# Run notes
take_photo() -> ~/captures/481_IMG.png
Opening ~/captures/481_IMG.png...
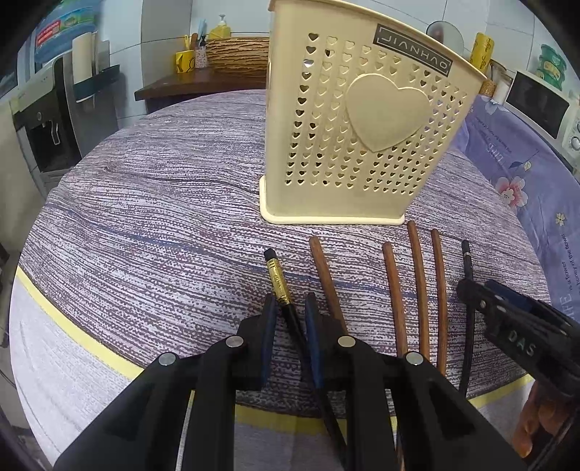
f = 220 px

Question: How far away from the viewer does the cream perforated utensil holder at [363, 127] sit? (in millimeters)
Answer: 109 mm.

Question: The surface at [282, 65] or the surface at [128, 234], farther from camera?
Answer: The surface at [128, 234].

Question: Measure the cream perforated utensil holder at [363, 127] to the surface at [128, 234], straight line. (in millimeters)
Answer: 183 mm.

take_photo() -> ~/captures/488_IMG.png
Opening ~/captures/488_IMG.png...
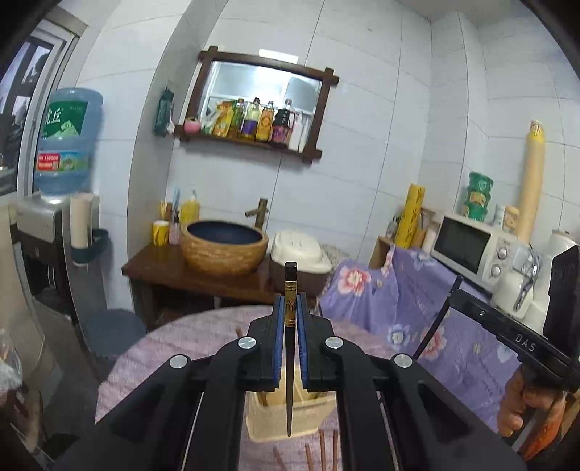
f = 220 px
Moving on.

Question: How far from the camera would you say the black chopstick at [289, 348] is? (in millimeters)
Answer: 114 mm.

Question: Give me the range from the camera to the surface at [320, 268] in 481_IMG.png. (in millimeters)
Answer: 145 mm.

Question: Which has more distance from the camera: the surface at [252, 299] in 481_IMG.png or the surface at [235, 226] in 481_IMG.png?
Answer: The surface at [235, 226] in 481_IMG.png.

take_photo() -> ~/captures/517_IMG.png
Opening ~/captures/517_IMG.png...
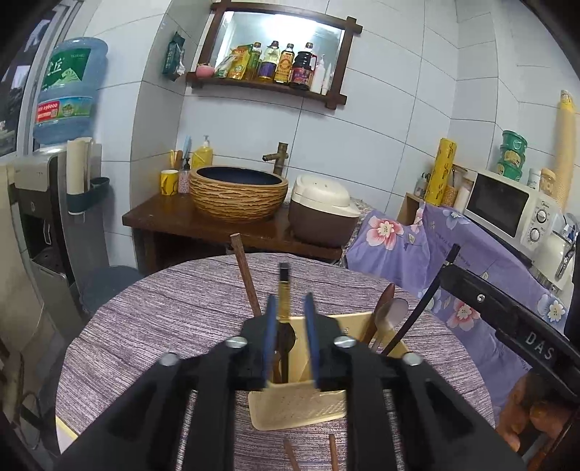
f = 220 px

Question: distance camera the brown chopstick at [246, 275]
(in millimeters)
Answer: 167 mm.

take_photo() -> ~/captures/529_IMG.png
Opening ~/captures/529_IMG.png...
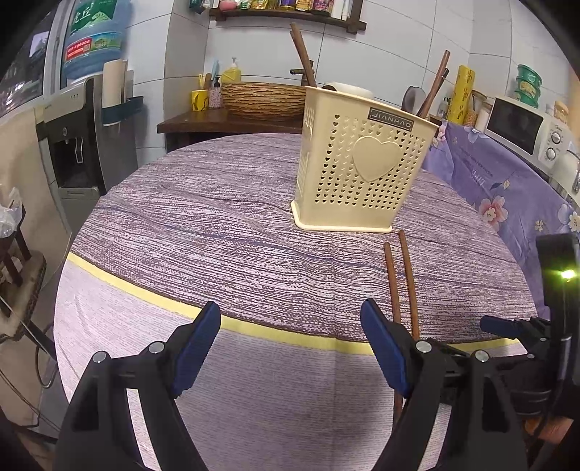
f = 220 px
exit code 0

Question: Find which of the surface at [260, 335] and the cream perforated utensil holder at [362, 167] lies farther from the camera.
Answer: The cream perforated utensil holder at [362, 167].

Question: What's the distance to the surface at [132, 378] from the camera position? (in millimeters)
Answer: 54 mm.

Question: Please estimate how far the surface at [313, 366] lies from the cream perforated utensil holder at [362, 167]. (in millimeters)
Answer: 185 mm.

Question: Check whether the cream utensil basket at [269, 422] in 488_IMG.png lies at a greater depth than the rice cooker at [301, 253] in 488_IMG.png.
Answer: No.

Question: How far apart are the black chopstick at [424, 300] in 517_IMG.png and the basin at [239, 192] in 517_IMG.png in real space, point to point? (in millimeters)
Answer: 599 mm.

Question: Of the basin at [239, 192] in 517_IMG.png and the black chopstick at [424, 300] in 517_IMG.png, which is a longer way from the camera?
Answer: The basin.

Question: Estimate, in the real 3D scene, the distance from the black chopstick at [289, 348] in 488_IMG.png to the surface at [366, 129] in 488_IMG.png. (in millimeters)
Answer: 1302 mm.

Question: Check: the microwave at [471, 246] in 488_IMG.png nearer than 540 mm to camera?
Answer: No.

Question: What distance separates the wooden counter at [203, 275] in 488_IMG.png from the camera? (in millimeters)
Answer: 808 mm.

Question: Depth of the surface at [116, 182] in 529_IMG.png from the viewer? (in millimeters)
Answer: 664 mm.

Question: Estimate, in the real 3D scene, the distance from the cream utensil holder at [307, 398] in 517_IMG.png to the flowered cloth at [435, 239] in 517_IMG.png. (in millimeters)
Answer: 967 mm.

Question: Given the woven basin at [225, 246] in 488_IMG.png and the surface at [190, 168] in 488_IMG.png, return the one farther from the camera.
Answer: The surface at [190, 168] in 488_IMG.png.

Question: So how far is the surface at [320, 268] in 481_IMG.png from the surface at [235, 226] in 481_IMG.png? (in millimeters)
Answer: 69 mm.

